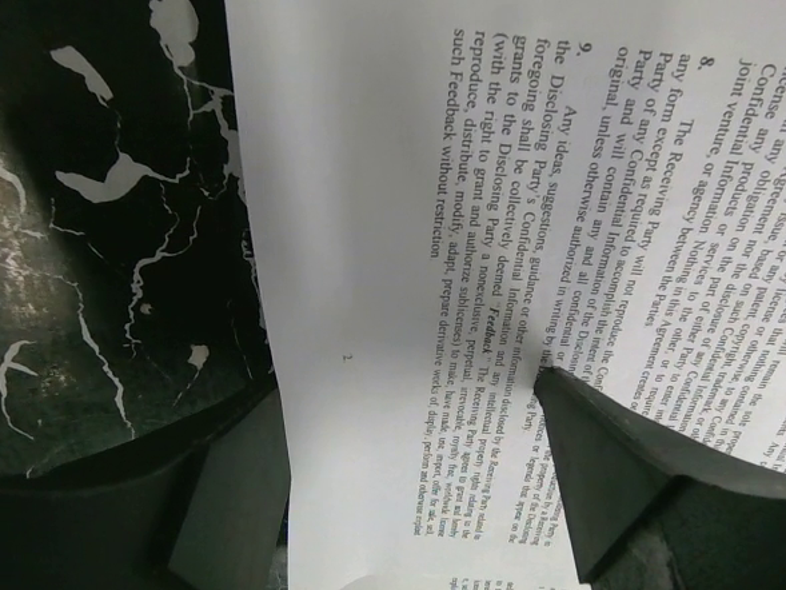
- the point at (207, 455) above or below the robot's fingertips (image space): below
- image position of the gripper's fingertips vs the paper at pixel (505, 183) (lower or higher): lower
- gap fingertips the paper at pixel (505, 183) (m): 0.060
